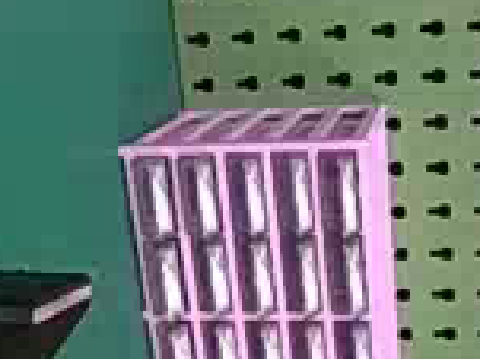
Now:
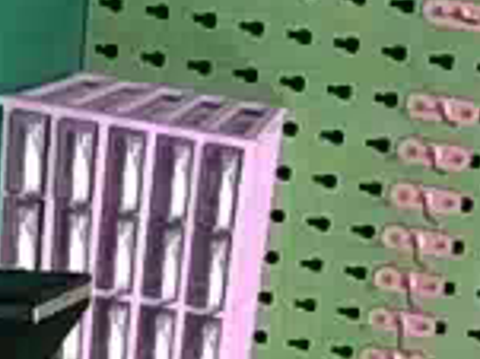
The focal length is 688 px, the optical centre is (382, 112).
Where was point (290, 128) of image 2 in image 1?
[394, 123]
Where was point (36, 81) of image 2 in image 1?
[147, 128]
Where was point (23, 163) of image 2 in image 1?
[154, 206]
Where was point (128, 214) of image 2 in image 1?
[259, 235]
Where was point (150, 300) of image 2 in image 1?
[297, 314]
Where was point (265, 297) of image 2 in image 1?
[403, 293]
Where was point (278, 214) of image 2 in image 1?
[398, 210]
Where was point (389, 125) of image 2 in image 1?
out of view
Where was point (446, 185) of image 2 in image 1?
out of view
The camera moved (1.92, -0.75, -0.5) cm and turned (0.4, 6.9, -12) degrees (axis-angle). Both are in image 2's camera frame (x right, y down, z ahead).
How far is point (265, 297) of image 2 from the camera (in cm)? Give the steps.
Same point in image 1: (403, 293)
Lens distortion: small
With the camera's turn undone = (403, 293) rotated by (-0.4, -6.9, 12) degrees = (281, 291)
Disparity in x = 281 - 265 = 16 px
Pixels from centre = 281 - 382 = -101 px
Depth = (focal length · move right - pixels from centre · move ahead) / disparity = (688 · 1.92 - (-101) · (-0.5)) / 16 = (1320.96 - 50.5) / 16 = 1270.46 / 16 = 79.4 cm
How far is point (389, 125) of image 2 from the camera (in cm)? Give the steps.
Same point in image 1: out of view, so can't triangulate
Depth ≈ 72.6 cm
